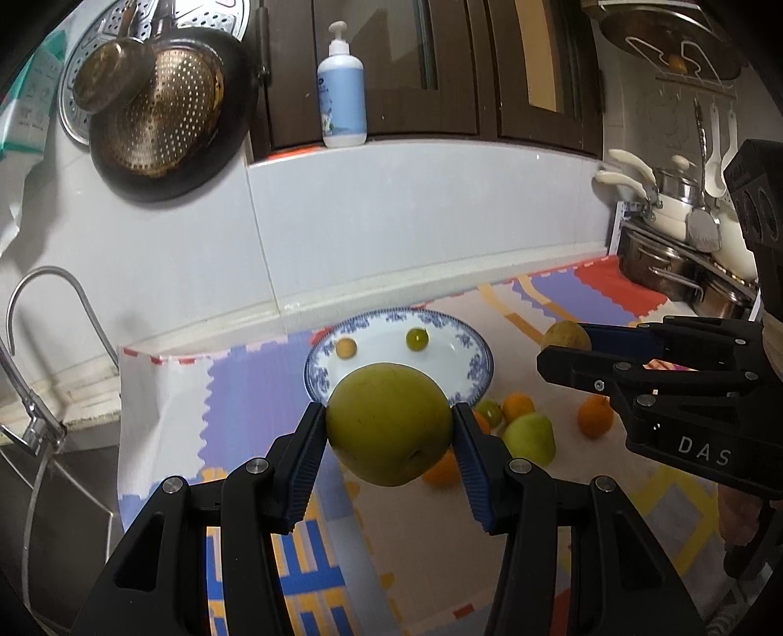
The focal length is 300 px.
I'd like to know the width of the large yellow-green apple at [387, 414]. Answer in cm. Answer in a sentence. A grasp on the large yellow-green apple at [387, 414] requires a jaw opening of about 4.7 centimetres.
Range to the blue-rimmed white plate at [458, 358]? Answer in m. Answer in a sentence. The z-distance from the camera to the blue-rimmed white plate at [458, 358] is 0.350 metres.
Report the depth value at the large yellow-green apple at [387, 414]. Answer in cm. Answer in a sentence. The depth of the large yellow-green apple at [387, 414] is 10.0 centimetres.
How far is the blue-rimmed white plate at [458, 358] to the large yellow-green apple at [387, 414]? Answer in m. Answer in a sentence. Measured point to point, the blue-rimmed white plate at [458, 358] and the large yellow-green apple at [387, 414] are 0.263 metres apart.
